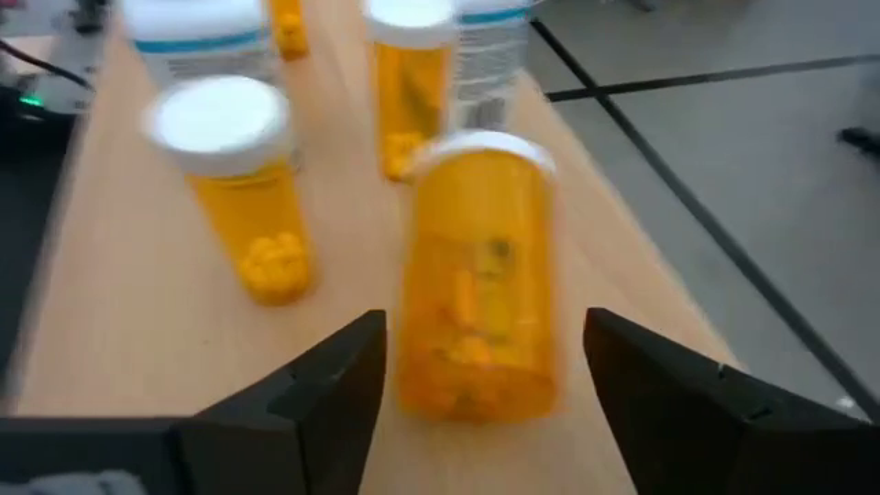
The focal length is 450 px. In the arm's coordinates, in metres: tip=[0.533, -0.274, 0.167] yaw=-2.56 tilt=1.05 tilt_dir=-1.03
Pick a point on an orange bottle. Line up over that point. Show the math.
Orange bottle: at (476, 268)
Where the gripper would land: (485, 324)
Error right in the image ≈ -0.004 m
Error up in the image ≈ 0.007 m
Image right, in the arm's axes = (cos(yaw), sin(yaw)) = (cos(-2.56), sin(-2.56)) = (-0.836, -0.549)
Image up, in the arm's axes = (-sin(yaw), cos(yaw)) = (0.549, -0.836)
Move = error right × image right + error up × image up = -0.004 × (-0.836, -0.549) + 0.007 × (0.549, -0.836) = (0.007, -0.004) m
Goal = tip + move = (0.533, -0.274) + (0.007, -0.004) = (0.540, -0.278) m
Length of the move = √(0.007² + (-0.004)²) = 0.008 m
Lined up before the move (within 0.02 m)? 0.008 < 0.02, so yes
